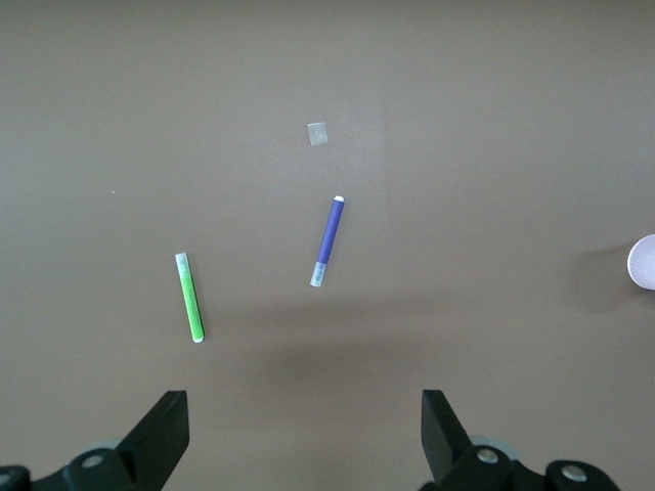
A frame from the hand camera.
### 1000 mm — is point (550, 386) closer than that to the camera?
Yes.

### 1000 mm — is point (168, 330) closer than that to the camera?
Yes.

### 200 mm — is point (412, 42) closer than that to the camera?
No.

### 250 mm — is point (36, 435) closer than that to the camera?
No.

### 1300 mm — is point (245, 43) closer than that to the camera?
Yes.

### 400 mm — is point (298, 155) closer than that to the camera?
No.

